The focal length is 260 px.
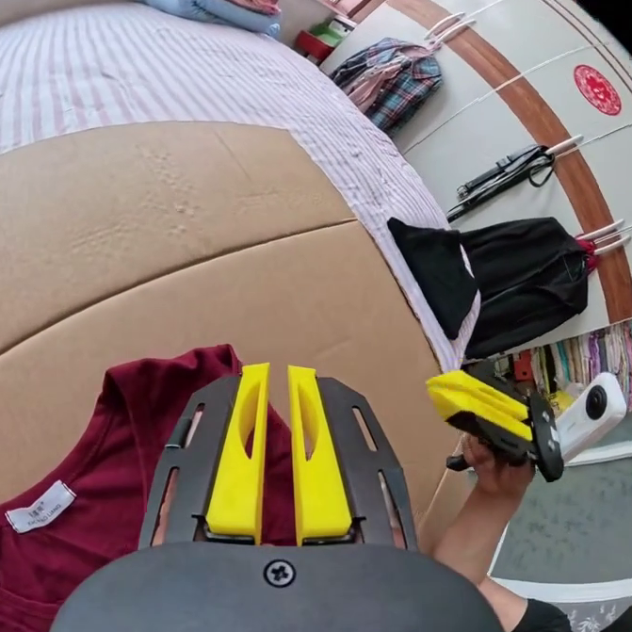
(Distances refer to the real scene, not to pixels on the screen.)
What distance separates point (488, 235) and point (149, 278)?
304.8cm

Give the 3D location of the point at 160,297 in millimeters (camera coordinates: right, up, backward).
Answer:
(-270, 43, -421)

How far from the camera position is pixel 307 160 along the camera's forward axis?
92.1 centimetres

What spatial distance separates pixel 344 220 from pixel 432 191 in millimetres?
2604

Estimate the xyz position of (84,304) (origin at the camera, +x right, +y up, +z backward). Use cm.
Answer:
(-36.9, 3.8, -32.9)

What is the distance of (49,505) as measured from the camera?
16.9 centimetres

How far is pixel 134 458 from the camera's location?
0.945ft

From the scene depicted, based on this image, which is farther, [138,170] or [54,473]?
[138,170]

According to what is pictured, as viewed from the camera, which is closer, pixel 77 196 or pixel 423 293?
pixel 77 196

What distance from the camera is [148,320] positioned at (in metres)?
0.392

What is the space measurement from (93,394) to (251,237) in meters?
0.464

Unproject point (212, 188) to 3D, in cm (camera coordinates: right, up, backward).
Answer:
(-23.7, 31.9, -58.9)

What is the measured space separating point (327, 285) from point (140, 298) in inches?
17.85

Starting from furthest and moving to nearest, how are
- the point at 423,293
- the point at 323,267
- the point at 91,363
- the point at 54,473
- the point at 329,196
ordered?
the point at 423,293 → the point at 329,196 → the point at 323,267 → the point at 91,363 → the point at 54,473

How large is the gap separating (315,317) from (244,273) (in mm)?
195

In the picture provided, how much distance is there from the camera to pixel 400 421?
0.712 m

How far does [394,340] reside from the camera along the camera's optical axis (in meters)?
0.816

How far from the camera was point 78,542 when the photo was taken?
0.175 metres

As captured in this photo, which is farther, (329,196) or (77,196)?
(329,196)

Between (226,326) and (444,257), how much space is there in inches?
50.57

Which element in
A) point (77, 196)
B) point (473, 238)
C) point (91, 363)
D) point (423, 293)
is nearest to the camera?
point (91, 363)

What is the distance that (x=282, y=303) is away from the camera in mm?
590

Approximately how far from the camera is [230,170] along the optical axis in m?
0.652
